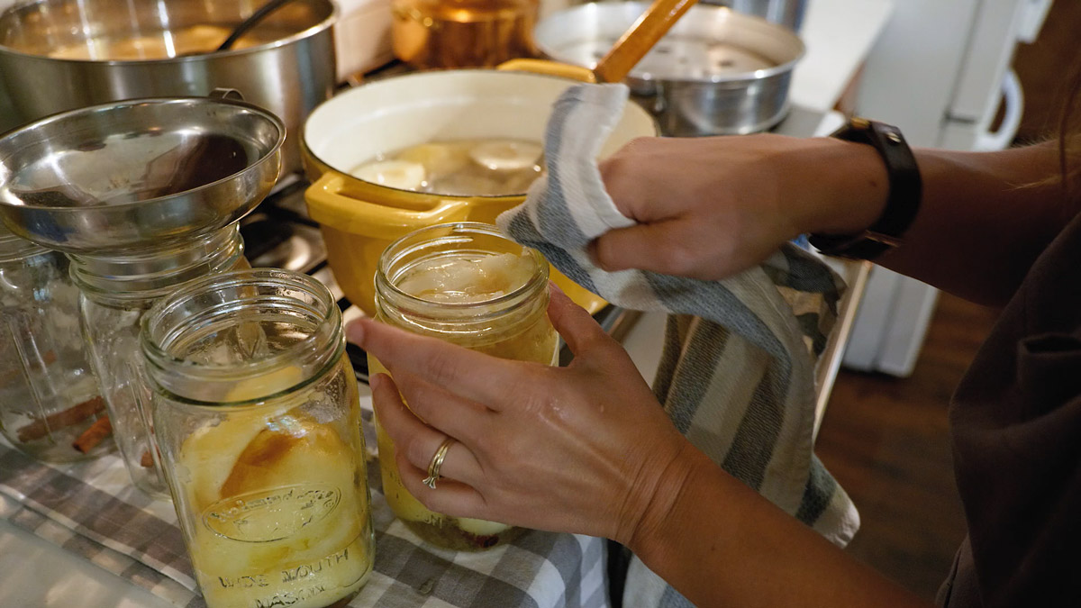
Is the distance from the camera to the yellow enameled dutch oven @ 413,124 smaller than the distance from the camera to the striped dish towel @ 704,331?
No.

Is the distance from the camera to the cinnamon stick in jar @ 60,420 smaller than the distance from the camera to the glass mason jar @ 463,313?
No.

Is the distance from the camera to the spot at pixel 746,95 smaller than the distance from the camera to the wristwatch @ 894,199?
No.

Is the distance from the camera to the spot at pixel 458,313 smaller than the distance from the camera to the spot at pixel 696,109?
Yes.

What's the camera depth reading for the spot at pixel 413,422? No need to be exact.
~55 cm.

